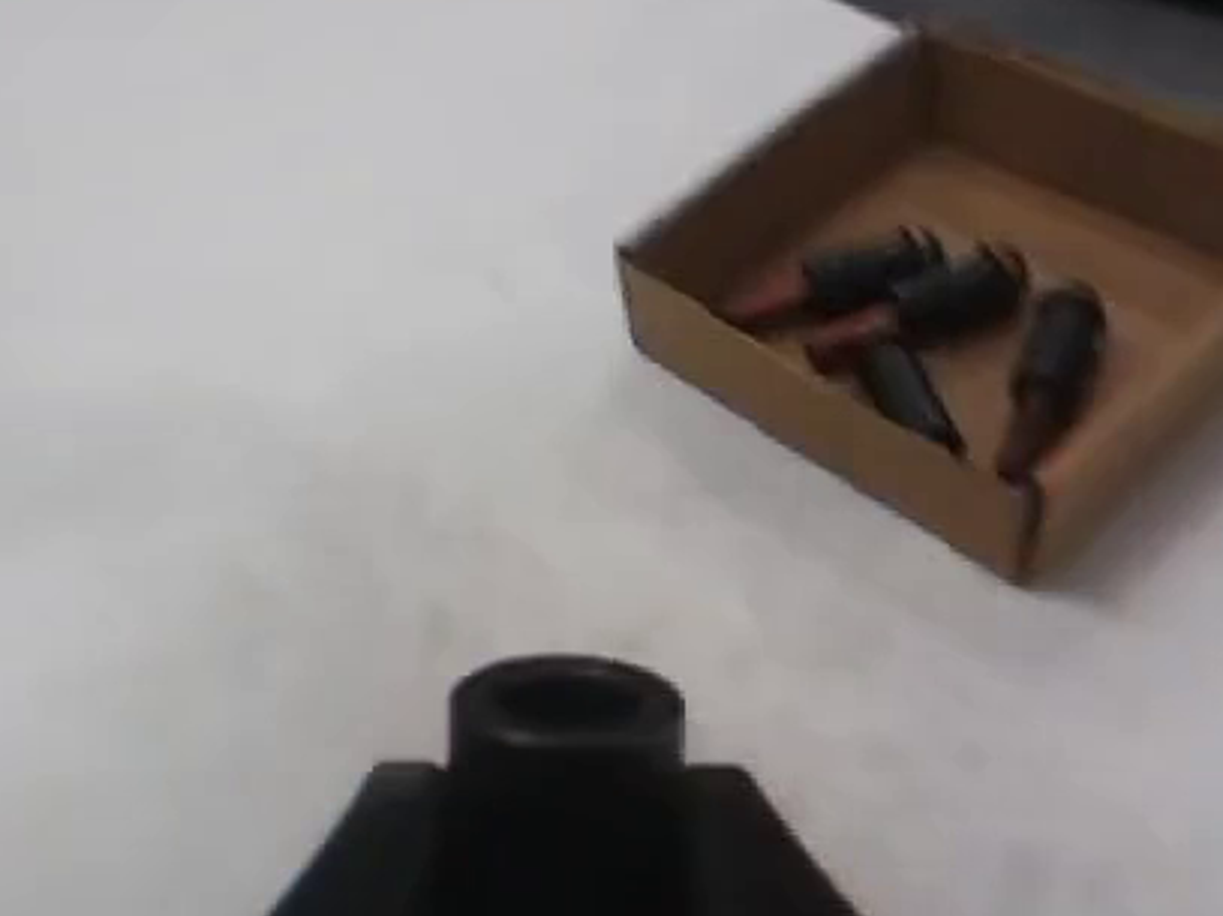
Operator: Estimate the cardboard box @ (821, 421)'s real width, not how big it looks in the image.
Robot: 15.9 centimetres
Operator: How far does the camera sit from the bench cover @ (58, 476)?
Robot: 46.4 centimetres
